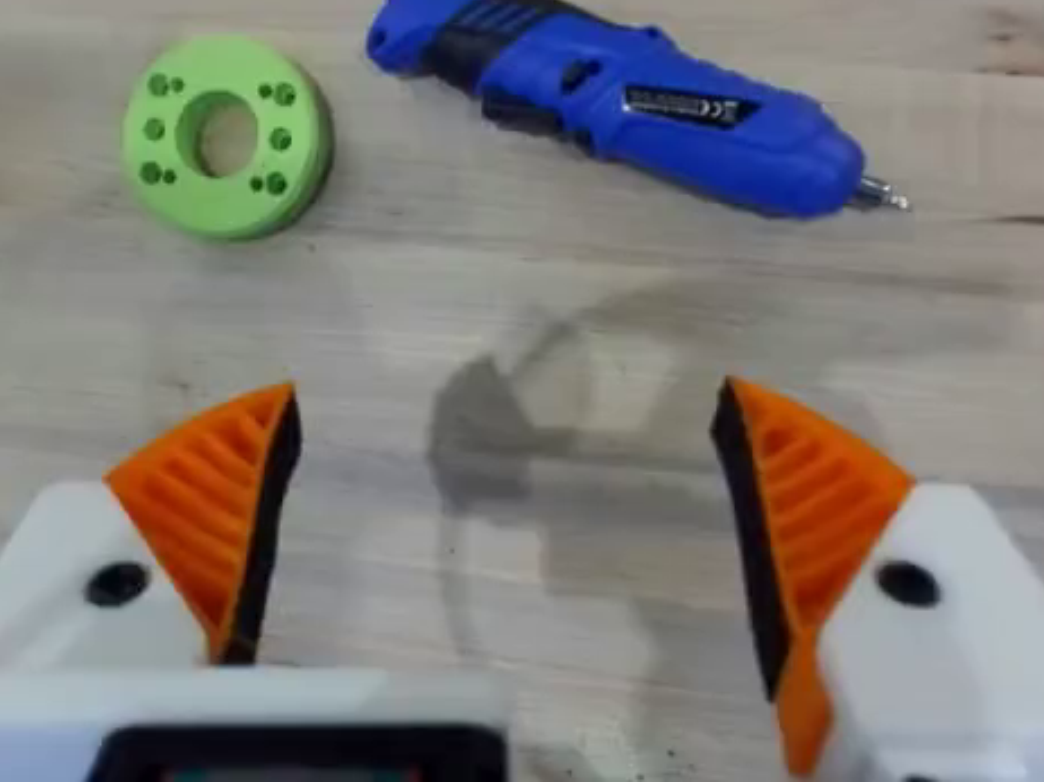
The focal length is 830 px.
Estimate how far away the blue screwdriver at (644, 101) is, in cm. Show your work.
Real span ≈ 5.1 cm
Edge pixels: (624, 161), (666, 37)
Apparent span = √((666 - 624)² + (161 - 37)²) = 131 px
Distance = focal length · real span / apparent span = 830 · 5.1 / 131 = 32.3 cm
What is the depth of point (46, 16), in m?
0.389
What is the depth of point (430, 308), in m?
0.371
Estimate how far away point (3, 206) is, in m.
0.394
